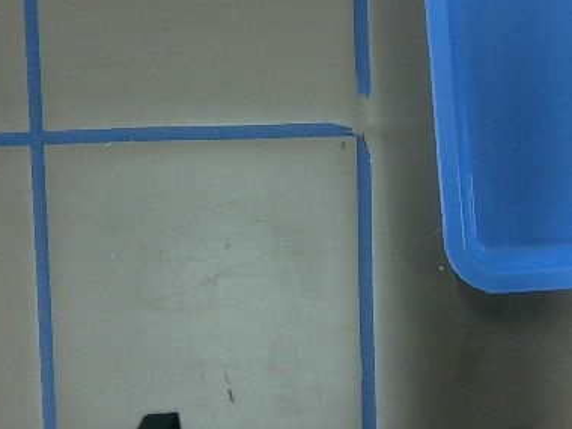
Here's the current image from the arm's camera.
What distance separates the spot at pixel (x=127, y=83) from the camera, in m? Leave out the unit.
0.516
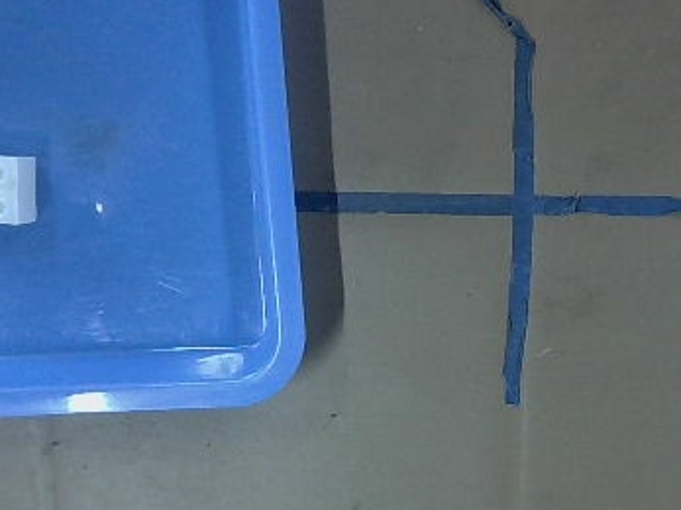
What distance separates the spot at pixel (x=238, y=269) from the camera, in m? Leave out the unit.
0.466
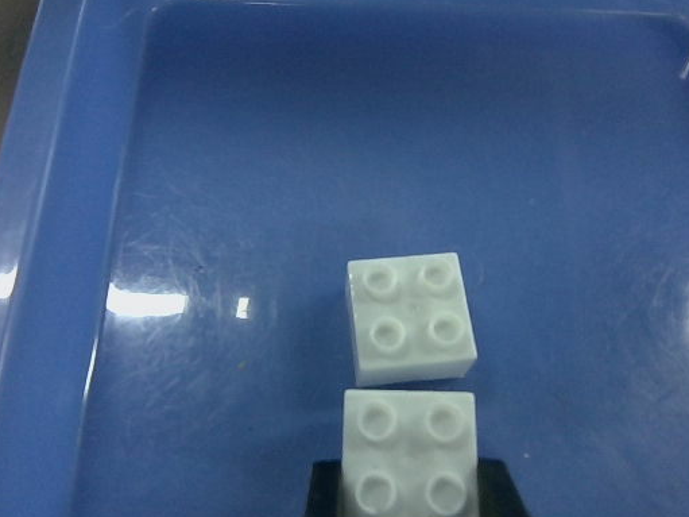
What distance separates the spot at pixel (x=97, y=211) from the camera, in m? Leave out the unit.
0.197
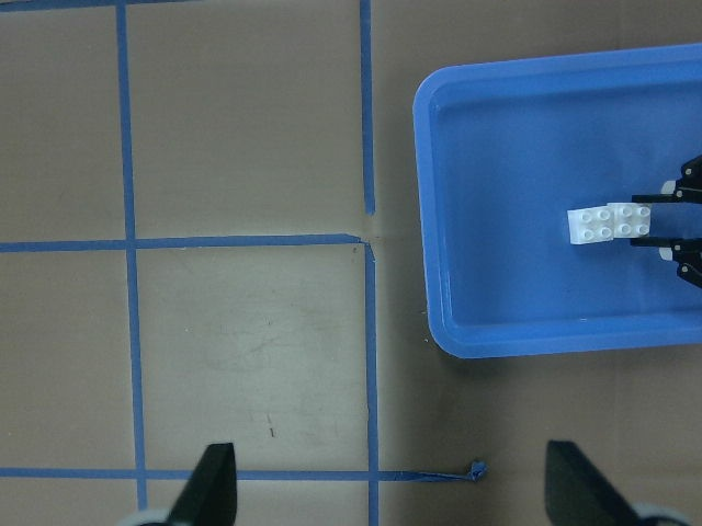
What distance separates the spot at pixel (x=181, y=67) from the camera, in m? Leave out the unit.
0.504
